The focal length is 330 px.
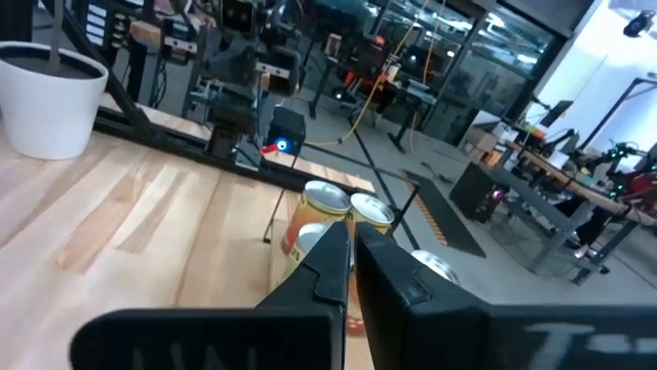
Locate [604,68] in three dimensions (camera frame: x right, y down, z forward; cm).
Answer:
(348.1, -145.2, 414.7)

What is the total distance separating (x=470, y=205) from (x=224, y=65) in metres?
3.902

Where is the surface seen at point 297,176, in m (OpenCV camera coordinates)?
(-0.068, -0.020, 0.793)

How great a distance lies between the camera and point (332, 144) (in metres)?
4.011

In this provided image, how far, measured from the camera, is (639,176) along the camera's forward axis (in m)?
2.975

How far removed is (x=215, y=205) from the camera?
1.908 feet

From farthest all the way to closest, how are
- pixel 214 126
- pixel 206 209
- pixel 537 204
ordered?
1. pixel 537 204
2. pixel 214 126
3. pixel 206 209

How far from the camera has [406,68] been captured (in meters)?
4.780

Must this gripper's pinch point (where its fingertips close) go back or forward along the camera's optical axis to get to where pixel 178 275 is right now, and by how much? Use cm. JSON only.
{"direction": "forward", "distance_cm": 31.5}

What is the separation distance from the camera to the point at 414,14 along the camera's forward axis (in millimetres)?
4506

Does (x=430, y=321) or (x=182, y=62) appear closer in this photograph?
(x=430, y=321)

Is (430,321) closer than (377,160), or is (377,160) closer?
(430,321)

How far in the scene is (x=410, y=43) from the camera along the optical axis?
464.9 cm

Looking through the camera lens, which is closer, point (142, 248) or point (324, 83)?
point (142, 248)

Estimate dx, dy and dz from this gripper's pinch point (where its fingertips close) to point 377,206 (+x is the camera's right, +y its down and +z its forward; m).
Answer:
(0.065, 0.013, 0.383)

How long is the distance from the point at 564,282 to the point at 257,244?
3.655 metres

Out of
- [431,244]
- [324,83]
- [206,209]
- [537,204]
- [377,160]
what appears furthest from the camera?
[324,83]

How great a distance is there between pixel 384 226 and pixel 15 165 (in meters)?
0.528

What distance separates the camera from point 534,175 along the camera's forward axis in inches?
142.49

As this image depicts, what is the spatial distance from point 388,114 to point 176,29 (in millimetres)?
4817

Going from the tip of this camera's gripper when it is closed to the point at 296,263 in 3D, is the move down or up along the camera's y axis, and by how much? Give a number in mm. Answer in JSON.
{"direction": "down", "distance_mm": 63}

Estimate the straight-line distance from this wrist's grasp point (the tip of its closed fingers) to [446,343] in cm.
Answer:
6.6

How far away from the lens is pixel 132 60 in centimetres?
161.0

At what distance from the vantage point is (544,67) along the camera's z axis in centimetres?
474.7

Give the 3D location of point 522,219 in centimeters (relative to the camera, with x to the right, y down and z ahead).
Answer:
(223.8, 39.6, 380.0)

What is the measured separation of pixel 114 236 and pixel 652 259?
19.214 feet

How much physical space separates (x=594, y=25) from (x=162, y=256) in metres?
5.757
